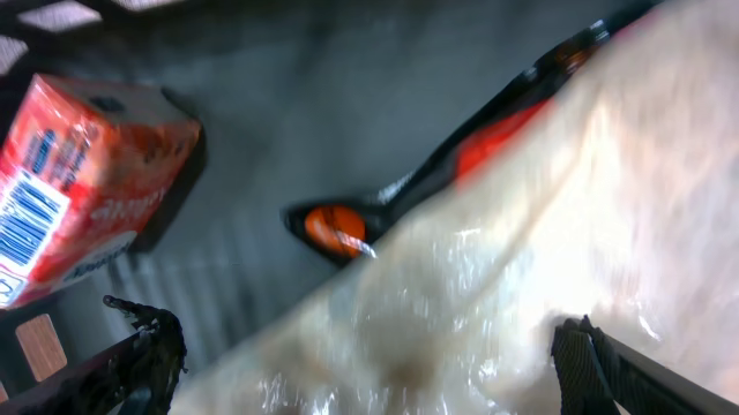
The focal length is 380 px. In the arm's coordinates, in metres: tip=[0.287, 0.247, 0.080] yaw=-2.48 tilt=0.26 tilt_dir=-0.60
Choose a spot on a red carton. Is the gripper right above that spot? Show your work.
Red carton: pixel (101, 142)
Where the gripper would land: (380, 258)
Gap right in the picture ≈ -0.074 m
Gap up in the picture ≈ 0.049 m
Picture right, in the arm's axes = (cos(yaw), sin(yaw)) = (cos(-2.48), sin(-2.48)) = (-0.789, -0.614)
Picture up, in the arm's axes = (-sin(yaw), cos(yaw)) = (0.614, -0.789)
Move = gap right × picture right + gap up × picture up = -0.074 × (-0.789, -0.614) + 0.049 × (0.614, -0.789) = (0.088, 0.007) m
Goal = tip + move = (0.287, 0.247) + (0.088, 0.007) = (0.375, 0.254) m
Distance to move = √(0.088² + 0.007²) = 0.088 m
Lined up (within 0.02 m)? 0.088 ≥ 0.02, so no
